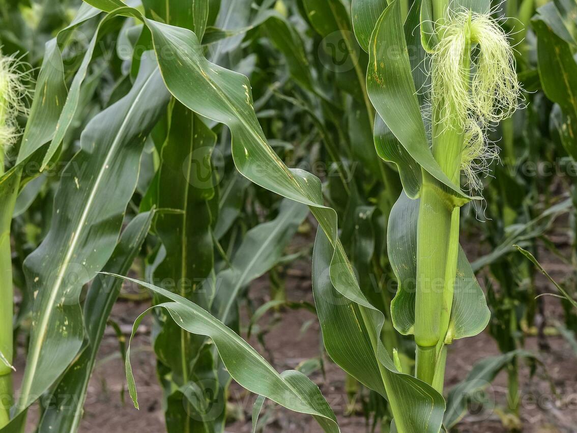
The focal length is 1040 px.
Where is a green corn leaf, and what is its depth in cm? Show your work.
Position in the image: (84, 230)
Opposite edges: (19, 412), (150, 60)
Size in the image = √((150 - 19)² + (412 - 60)²) = 376 px
True size ≈ 38.0 cm
Distance from the camera = focal length × true size / size in the image = 1040 × 38.0 / 376 = 105.1 cm
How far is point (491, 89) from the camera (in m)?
0.884
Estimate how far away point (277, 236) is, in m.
1.350
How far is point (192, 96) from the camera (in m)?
0.864
